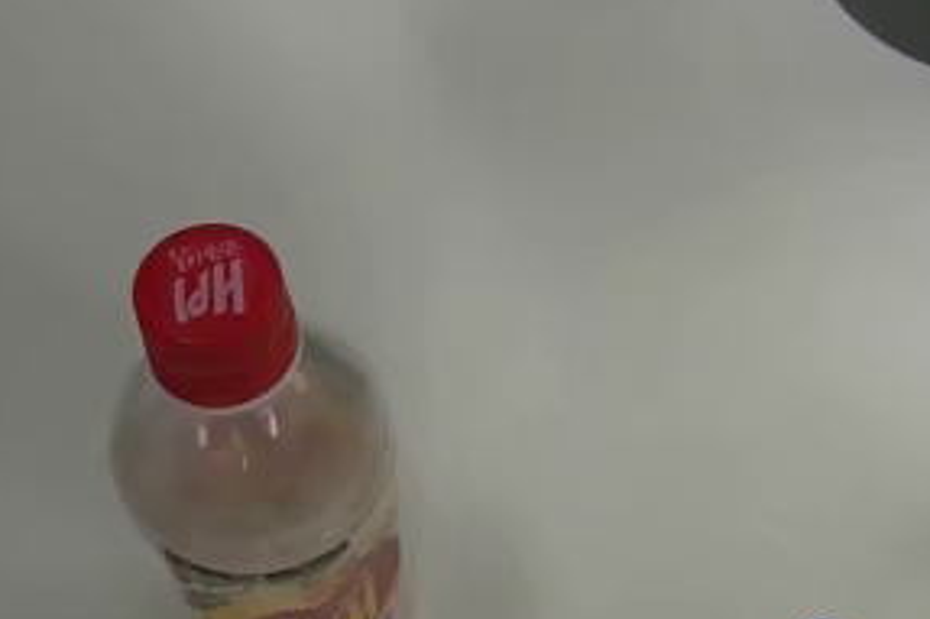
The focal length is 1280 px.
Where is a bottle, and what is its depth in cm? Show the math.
Location: (283, 523)
Edge pixels: (147, 537), (387, 417)
Size in the image = sqrt((387 - 147)^2 + (537 - 417)^2) = 268 px
Actual size: about 6.1 cm
Depth = focal length * actual size / size in the image = 1280 * 6.1 / 268 = 29.1 cm
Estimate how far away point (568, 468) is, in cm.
45.3
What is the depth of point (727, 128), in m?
0.535
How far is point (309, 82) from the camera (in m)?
0.563
